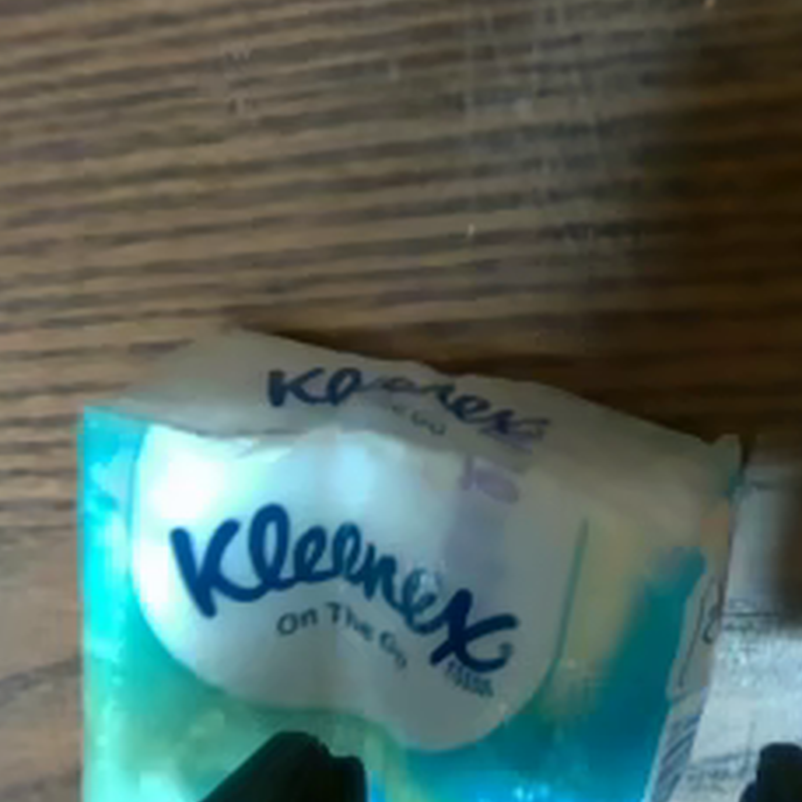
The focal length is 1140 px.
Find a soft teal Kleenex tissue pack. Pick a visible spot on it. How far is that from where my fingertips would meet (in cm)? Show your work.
Where the fingertips would meet: at (523, 797), depth ≈ 9.5 cm
Soft teal Kleenex tissue pack: at (404, 548), depth ≈ 8.8 cm
Forward = object depth - fingertip depth = 8.8 - 9.5 = -0.7 cm
Right of the fingertips ≈ -0.9 cm
Down from the fingertips ≈ -2.2 cm
Distance = sqrt(forward^2 + right^2 + down^2) = sqrt((-0.7)^2 + (-0.9)^2 + (-2.2)^2) = 2.5 cm
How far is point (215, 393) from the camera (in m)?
0.096
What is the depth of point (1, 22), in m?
0.107
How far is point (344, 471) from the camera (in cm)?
8.8
